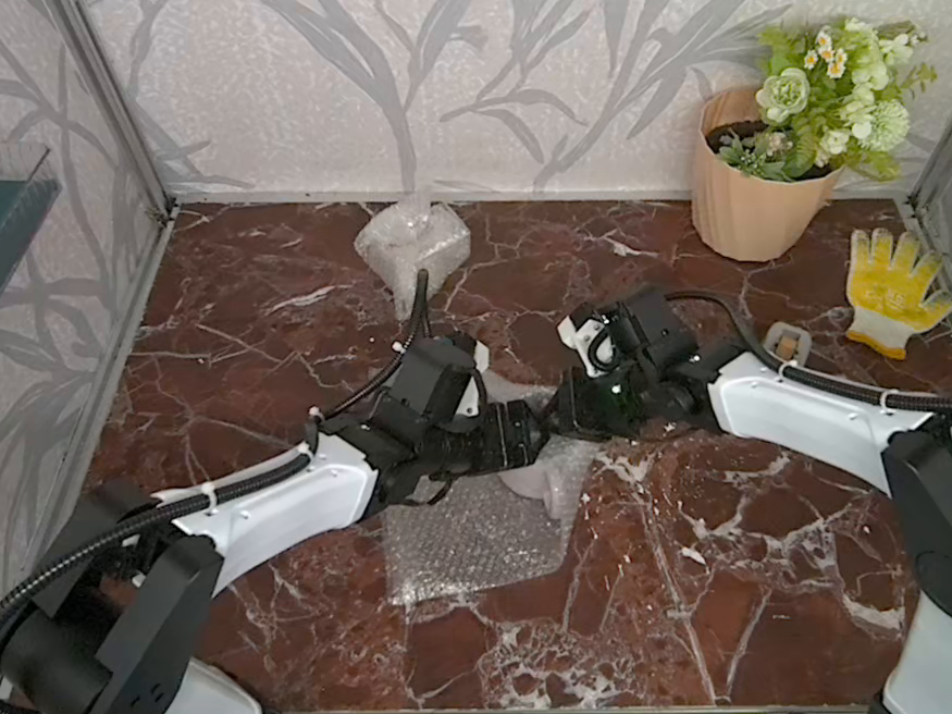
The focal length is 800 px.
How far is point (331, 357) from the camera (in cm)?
104.9
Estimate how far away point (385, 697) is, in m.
0.797
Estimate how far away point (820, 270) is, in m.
1.157
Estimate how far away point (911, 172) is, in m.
1.231
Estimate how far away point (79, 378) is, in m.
1.062
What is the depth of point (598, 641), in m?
0.830
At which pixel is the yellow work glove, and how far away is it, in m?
(887, 292), 1.114 m
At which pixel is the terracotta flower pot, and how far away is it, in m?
(727, 198), 1.051 m
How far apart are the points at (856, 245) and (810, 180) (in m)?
0.209
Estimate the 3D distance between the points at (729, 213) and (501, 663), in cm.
62.1
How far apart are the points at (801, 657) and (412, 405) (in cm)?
49.4
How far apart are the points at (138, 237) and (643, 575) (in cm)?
88.3
